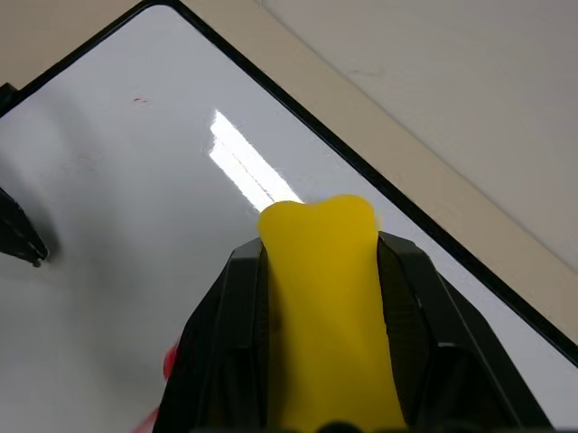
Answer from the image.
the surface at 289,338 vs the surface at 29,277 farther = the surface at 29,277
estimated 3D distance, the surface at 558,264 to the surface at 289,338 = 93 mm
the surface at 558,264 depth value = 114 mm
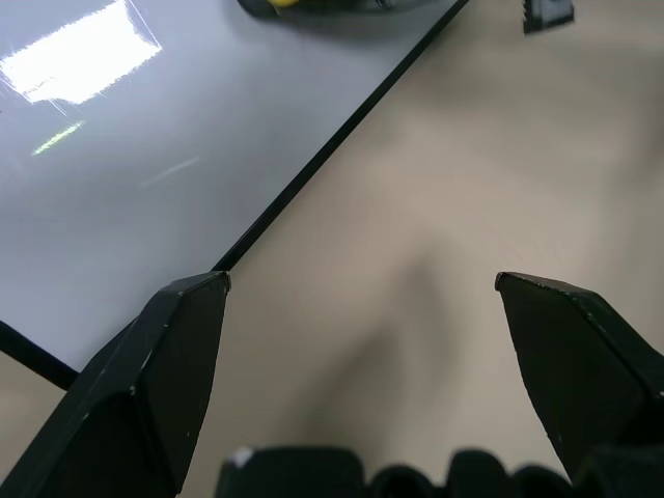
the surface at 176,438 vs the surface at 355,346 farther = the surface at 355,346
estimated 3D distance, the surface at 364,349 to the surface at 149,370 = 92 mm
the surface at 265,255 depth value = 153 mm
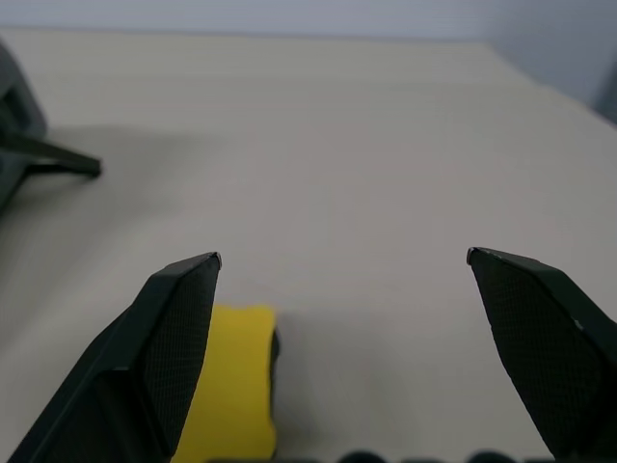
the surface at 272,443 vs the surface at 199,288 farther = the surface at 272,443
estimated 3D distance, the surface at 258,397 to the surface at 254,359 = 15 mm
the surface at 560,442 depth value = 68 mm
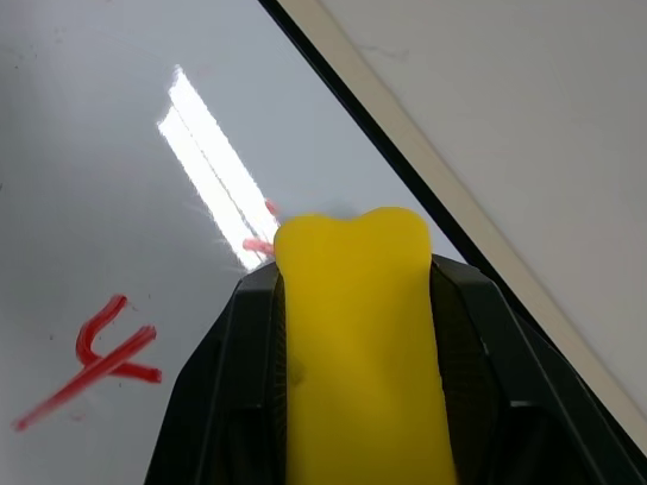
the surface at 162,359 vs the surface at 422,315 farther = the surface at 162,359
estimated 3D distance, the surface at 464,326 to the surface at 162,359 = 72 mm
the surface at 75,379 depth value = 106 mm
